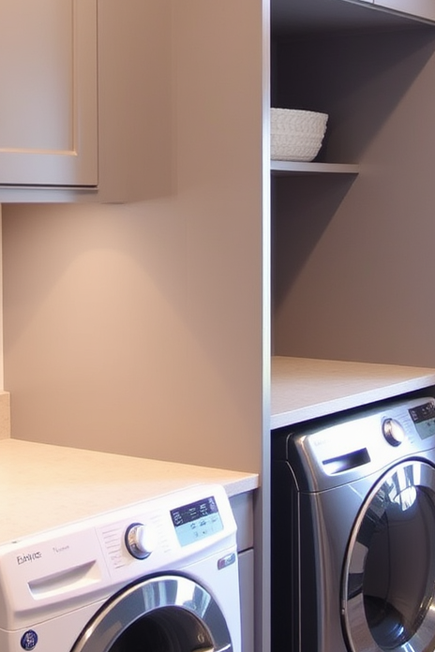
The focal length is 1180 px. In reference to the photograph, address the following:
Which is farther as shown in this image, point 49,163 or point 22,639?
point 49,163

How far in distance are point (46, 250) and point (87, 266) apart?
14 centimetres

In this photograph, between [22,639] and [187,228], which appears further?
[187,228]

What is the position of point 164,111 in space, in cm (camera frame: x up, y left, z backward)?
(49, 12, -265)

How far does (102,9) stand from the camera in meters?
2.47

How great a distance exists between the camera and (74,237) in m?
2.82

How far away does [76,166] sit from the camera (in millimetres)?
2433

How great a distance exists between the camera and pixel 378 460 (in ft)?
9.61

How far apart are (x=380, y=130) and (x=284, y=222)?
0.41m

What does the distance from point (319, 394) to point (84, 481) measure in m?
0.71

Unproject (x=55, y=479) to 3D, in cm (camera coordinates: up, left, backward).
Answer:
(-33, 35, -254)

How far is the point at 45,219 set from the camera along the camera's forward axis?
287cm

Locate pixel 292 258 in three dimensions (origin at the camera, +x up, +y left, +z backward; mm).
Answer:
(212, -234, -3663)

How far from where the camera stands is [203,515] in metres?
2.37

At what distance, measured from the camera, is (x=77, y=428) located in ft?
9.40

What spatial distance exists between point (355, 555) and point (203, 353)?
619mm

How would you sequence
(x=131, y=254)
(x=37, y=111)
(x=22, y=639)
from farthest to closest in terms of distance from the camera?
(x=131, y=254)
(x=37, y=111)
(x=22, y=639)

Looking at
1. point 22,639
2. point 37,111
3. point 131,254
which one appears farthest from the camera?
point 131,254

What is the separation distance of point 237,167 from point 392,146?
40.7 inches

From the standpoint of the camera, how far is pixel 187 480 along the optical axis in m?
2.56

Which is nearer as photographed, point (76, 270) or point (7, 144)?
point (7, 144)

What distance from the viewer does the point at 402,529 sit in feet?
10.5

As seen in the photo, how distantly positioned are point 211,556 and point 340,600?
1.77ft
